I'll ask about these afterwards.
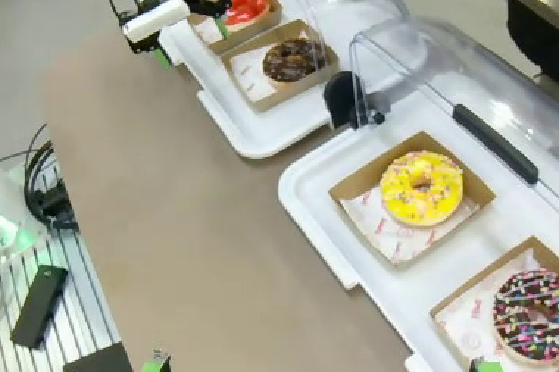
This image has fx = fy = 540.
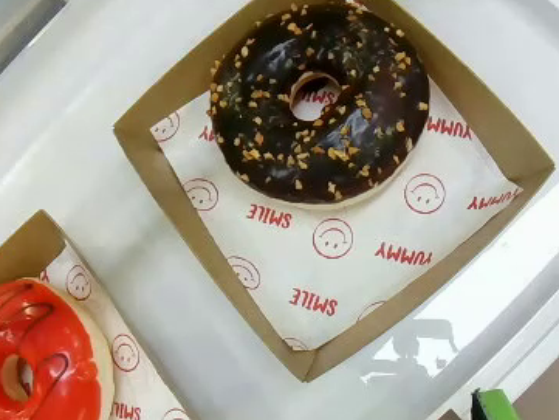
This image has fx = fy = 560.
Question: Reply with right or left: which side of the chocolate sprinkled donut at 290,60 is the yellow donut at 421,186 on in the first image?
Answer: right

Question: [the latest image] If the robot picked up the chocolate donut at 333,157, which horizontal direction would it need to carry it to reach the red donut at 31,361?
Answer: left

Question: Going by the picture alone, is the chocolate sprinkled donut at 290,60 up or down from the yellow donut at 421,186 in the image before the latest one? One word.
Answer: up

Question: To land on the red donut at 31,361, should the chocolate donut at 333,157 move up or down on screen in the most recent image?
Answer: down

